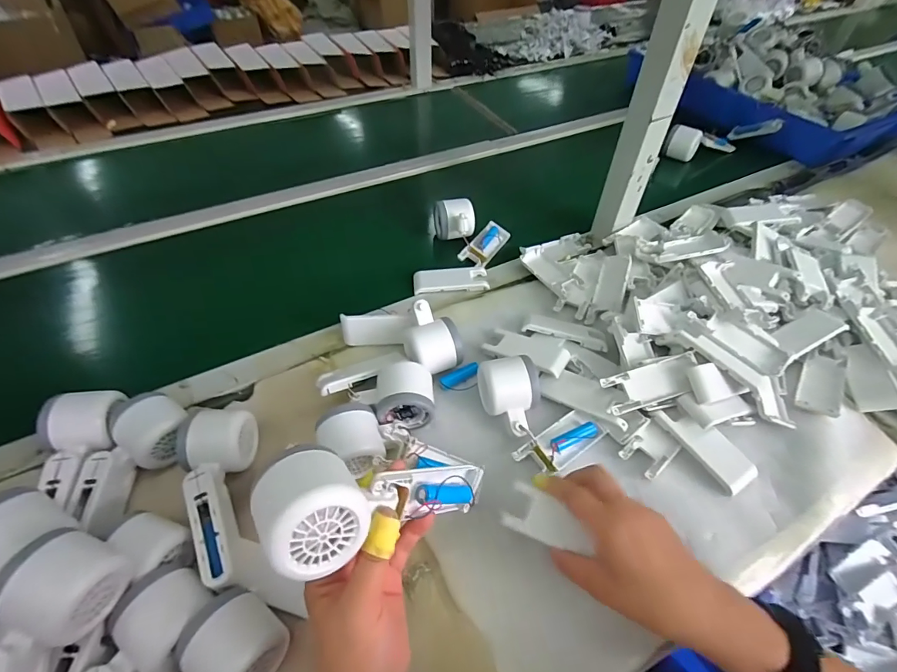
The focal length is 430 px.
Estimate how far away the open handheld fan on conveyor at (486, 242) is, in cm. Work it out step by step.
Edges: (435, 204), (496, 254)
Physical size ~ 11.9 cm
Size in pixels = sqrt((496 - 435)**2 + (254 - 204)**2) = 79 px
Depth = focal length * physical size / size in pixels = 430 * 11.9 / 79 = 64.8 cm
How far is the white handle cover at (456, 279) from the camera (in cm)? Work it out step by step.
Edges: (413, 283), (486, 278)
Physical size ~ 10.4 cm
Size in pixels = sqrt((486 - 413)**2 + (283 - 278)**2) = 73 px
Depth = focal length * physical size / size in pixels = 430 * 10.4 / 73 = 61.3 cm
